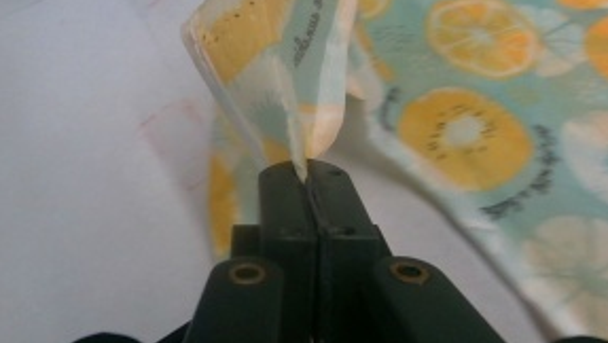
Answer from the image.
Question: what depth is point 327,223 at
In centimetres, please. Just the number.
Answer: 8.4

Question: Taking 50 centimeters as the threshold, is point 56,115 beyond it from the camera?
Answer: No.

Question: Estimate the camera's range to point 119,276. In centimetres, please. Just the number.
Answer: 17.1

